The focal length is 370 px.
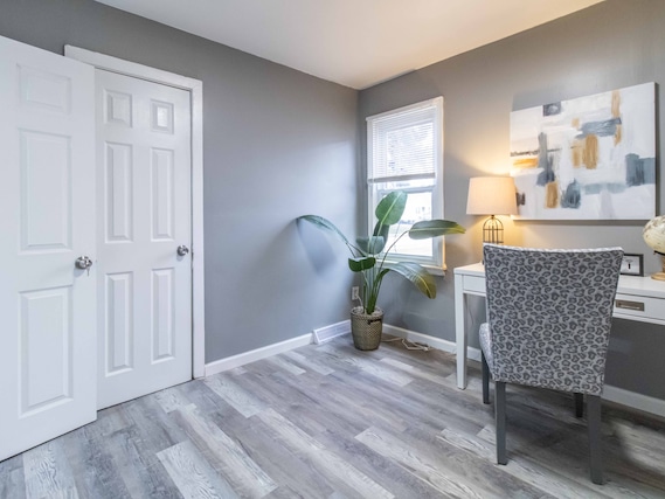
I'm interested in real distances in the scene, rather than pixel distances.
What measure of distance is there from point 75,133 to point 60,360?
1.17 metres

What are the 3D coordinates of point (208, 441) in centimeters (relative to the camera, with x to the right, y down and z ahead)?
(-63, 97, 186)

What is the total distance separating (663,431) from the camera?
1885 mm

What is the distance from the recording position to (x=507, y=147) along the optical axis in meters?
2.63

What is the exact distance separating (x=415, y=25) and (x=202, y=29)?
1419 mm

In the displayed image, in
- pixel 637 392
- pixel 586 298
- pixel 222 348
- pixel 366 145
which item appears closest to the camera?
pixel 586 298

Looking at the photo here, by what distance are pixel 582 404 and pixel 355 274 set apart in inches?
83.4

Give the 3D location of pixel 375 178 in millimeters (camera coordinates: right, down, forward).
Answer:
(419, -690, 3542)

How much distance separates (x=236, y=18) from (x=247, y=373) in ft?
7.88

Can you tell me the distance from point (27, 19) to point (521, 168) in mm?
3038

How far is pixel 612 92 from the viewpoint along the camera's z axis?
2.15 m

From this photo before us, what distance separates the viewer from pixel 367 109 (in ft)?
11.7

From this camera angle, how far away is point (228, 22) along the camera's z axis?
93.3 inches

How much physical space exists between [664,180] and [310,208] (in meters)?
2.39

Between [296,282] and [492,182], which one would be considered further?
[296,282]

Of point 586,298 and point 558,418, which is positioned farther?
point 558,418

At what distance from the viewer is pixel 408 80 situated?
323 cm

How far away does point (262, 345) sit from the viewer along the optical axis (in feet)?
9.73

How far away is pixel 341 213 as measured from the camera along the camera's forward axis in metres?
3.54

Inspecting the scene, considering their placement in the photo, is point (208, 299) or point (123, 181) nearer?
point (123, 181)

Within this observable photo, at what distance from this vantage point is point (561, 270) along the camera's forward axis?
147 centimetres

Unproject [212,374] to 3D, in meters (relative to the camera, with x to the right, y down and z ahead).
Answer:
(-0.87, 0.90, 2.65)

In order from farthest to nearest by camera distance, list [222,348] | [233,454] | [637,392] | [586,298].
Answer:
[222,348] → [637,392] → [233,454] → [586,298]
